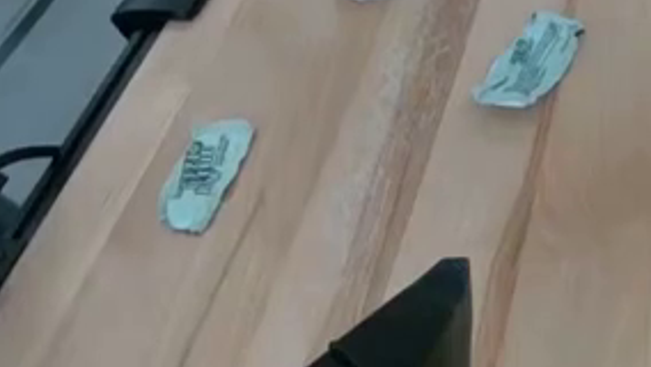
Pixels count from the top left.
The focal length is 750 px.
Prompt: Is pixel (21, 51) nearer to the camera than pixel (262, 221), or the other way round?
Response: Should be pixel (262, 221).

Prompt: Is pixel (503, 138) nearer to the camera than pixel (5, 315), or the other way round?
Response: Should be pixel (503, 138).

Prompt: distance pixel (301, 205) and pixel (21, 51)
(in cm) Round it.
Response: ~216 cm

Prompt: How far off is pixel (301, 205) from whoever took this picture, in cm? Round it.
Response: Maybe 31 cm.

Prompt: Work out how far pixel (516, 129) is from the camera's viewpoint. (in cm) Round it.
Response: About 28 cm.

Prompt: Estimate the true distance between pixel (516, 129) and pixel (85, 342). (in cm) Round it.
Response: About 19 cm.

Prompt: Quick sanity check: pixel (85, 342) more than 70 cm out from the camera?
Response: No

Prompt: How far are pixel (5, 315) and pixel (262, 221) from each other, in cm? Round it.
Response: ~12 cm

